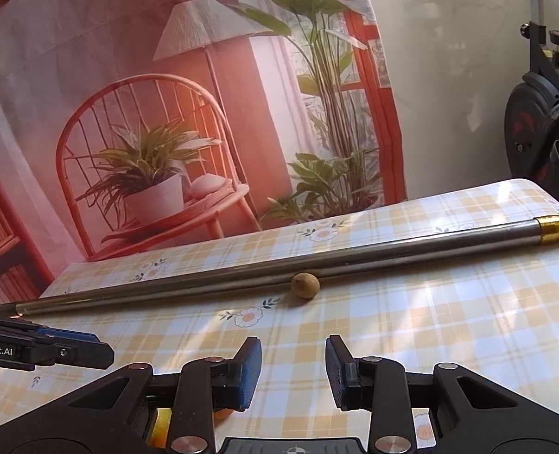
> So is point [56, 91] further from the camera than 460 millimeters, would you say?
yes
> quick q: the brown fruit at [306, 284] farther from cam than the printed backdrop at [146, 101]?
no
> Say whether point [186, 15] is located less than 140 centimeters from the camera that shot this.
yes
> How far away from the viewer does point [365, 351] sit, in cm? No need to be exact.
27
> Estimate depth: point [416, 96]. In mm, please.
1199
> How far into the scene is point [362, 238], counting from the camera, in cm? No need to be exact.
42
